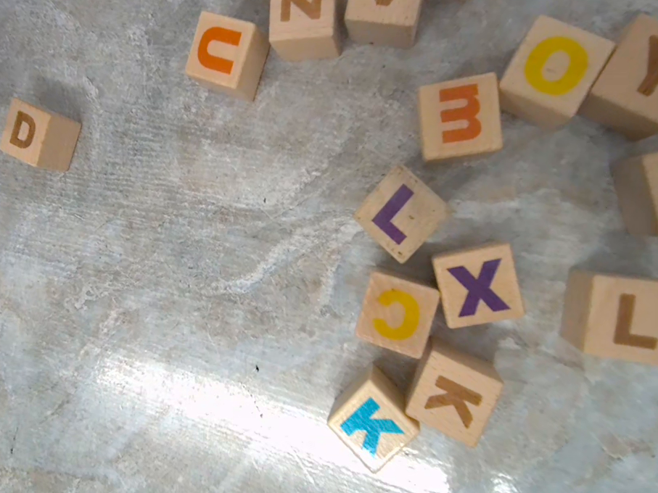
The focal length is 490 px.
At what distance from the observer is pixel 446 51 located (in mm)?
246

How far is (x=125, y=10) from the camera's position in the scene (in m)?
0.268

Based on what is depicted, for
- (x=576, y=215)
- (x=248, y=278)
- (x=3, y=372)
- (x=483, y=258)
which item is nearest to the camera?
(x=483, y=258)

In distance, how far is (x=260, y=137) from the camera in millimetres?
260

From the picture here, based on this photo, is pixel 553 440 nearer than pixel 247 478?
Yes

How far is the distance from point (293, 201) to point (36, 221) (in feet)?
0.552

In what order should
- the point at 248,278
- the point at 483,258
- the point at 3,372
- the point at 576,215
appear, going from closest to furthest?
the point at 483,258 → the point at 576,215 → the point at 248,278 → the point at 3,372

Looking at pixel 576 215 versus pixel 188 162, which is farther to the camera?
pixel 188 162

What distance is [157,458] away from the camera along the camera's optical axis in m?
0.277

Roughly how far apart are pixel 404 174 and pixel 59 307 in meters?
0.220

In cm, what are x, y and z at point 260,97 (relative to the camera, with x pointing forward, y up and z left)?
(25.9, 7.4, 3.8)

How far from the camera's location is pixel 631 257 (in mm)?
241

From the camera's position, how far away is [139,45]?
26.8 cm

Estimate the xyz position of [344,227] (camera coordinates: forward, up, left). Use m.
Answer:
(0.256, 0.009, -0.005)

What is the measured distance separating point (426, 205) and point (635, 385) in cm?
11.7

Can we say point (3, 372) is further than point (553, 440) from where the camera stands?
Yes

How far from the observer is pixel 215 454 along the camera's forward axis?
0.892 ft

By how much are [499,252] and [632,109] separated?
0.217 feet

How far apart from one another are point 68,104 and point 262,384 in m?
0.196

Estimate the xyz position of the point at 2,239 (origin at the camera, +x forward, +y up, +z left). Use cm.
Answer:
(28.7, 0.4, 21.6)

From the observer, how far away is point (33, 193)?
0.924 ft

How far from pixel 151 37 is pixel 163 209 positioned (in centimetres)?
9.2

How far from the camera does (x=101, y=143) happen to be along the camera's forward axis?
27.3cm
